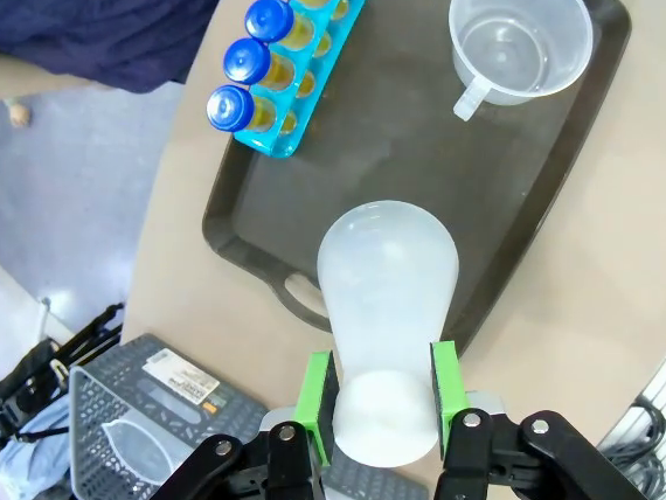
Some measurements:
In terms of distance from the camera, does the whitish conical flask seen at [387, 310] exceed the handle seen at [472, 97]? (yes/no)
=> no
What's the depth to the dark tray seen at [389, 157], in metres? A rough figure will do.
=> I'd estimate 0.38 m.
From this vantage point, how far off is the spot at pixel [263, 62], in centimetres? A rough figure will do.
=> The spot at pixel [263, 62] sits about 27 cm away.
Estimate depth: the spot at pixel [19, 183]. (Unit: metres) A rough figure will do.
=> I'd estimate 1.80 m.
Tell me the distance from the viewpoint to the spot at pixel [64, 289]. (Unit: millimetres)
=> Somewhere near 1854 mm.
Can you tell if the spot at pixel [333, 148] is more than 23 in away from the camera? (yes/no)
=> no
